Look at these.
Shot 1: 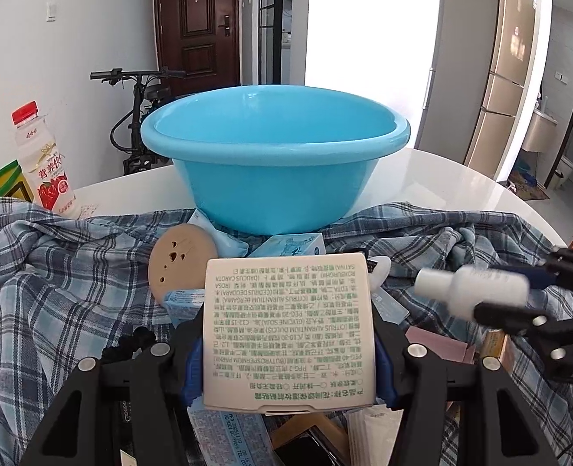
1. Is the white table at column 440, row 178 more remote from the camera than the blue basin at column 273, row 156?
Yes
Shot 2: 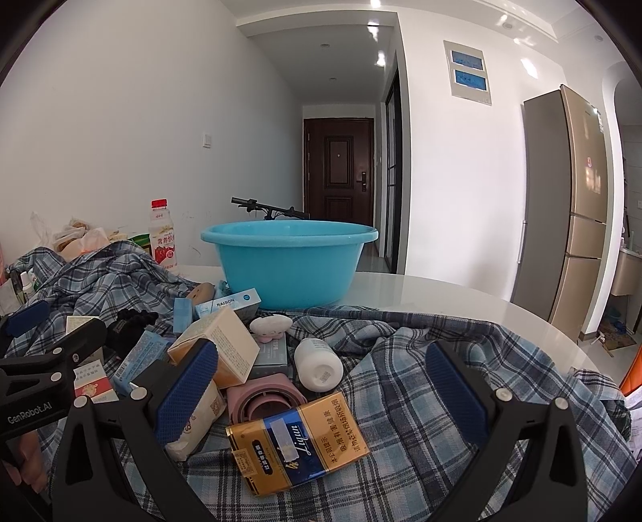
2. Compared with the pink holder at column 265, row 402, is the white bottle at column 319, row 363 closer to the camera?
No
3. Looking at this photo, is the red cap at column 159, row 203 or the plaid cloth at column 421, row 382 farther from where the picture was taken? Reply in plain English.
My answer is the red cap.
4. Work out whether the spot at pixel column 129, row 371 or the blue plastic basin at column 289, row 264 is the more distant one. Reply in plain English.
The blue plastic basin at column 289, row 264 is deeper.
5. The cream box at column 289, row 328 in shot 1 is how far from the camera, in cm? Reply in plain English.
It's about 8.4 centimetres away.
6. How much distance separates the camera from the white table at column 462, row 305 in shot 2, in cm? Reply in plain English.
Around 39.6 centimetres.
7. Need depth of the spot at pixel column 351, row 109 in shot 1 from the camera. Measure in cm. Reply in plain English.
Estimated at 35.6 centimetres.
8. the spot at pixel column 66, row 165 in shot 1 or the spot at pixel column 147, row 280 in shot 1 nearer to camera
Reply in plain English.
Closer: the spot at pixel column 147, row 280 in shot 1
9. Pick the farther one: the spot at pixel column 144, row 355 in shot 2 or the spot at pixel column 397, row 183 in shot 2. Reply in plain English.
It's the spot at pixel column 397, row 183 in shot 2.
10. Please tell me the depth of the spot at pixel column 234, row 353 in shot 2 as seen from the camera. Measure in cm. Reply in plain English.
It's about 20.5 centimetres away.
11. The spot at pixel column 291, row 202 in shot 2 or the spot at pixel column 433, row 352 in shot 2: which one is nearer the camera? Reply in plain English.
The spot at pixel column 433, row 352 in shot 2 is closer to the camera.
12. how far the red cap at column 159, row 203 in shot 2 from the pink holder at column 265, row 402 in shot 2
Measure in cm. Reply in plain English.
Close to 52.5 centimetres.
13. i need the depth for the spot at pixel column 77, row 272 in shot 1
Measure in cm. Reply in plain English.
Estimated at 21.3 centimetres.
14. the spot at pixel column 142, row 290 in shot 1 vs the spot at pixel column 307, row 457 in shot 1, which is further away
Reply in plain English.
That would be the spot at pixel column 142, row 290 in shot 1.
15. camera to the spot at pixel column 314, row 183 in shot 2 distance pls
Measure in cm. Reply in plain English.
Looks like 414.5 centimetres.
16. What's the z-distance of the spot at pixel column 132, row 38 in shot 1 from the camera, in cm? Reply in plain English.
Close to 174.3 centimetres.
